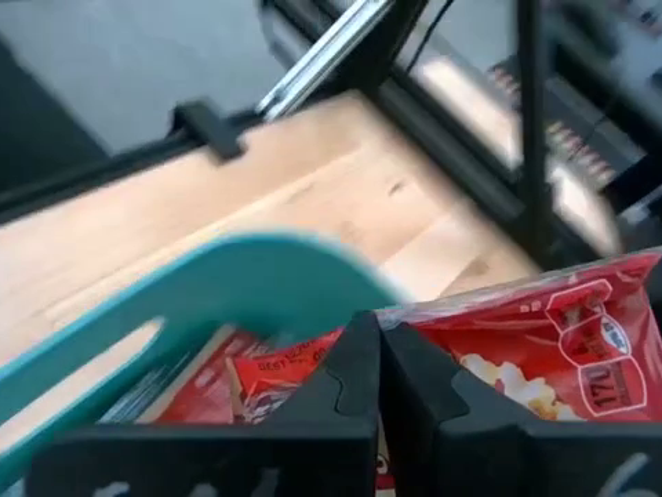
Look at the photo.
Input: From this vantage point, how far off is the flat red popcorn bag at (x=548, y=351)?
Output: I'd say 11.9 cm.
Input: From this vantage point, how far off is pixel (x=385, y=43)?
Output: I'd say 39.5 cm.
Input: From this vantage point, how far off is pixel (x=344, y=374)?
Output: I'd say 7.1 cm.
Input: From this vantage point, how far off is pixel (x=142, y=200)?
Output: I'd say 27.8 cm.
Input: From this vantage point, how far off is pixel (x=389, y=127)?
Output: I'd say 40.5 cm.
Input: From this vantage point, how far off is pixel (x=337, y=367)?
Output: I'd say 7.4 cm.
